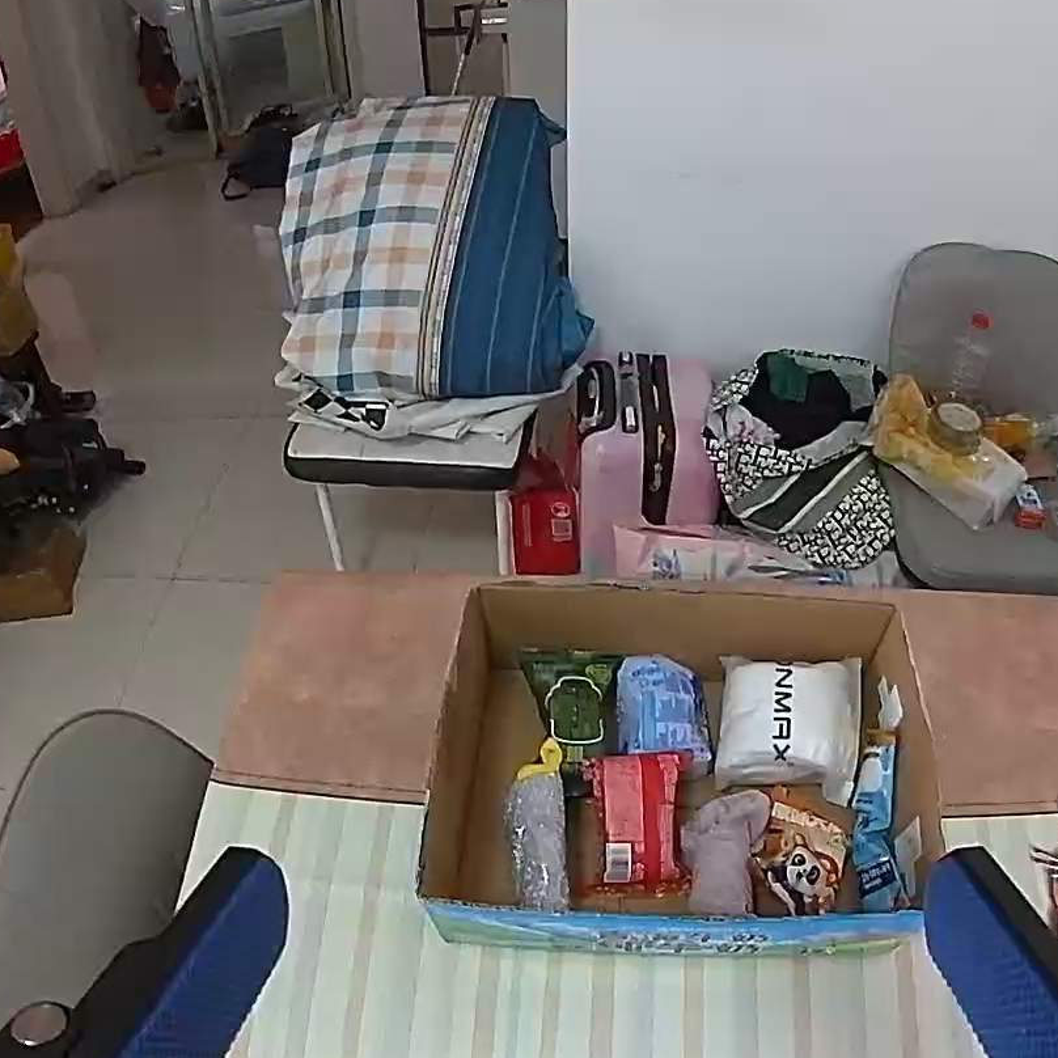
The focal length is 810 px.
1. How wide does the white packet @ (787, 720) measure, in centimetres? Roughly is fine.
11 cm
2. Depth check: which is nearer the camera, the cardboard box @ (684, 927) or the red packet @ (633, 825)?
the cardboard box
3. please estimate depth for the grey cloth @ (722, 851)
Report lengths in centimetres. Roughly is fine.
54 cm
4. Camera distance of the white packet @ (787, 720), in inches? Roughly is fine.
23 in
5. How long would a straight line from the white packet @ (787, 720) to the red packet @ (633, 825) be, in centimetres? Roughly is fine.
14 cm
